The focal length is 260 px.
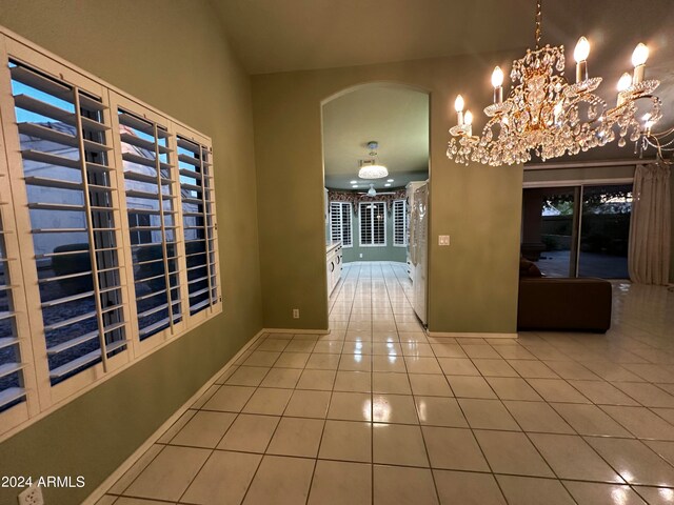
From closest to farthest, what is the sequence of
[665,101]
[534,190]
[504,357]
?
[504,357] → [665,101] → [534,190]

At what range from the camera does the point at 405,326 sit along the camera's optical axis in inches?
136

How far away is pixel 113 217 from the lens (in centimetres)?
139

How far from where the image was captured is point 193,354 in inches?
79.3

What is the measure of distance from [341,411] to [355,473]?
0.47m

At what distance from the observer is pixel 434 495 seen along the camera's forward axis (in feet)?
4.22

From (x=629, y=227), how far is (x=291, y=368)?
7712mm

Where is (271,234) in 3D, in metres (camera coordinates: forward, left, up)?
(3.15, 0.79, 0.22)

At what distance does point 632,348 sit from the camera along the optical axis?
2.71 meters

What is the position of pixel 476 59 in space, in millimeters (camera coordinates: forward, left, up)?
(2717, -1438, 1992)

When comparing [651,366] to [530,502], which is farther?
[651,366]

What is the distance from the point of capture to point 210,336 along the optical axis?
2217mm

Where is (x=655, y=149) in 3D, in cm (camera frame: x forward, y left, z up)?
(533, -644, 208)

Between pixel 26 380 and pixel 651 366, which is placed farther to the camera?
pixel 651 366

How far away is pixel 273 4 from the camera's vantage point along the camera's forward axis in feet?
7.10

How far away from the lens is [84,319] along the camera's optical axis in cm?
122

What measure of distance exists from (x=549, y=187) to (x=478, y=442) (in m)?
6.50

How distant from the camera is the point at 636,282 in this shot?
5633 mm

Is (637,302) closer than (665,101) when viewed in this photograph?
No

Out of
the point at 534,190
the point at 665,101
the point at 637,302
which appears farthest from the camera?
the point at 534,190

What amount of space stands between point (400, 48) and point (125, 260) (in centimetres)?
299

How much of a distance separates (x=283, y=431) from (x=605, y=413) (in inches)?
85.3

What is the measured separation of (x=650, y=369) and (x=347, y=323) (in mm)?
2931
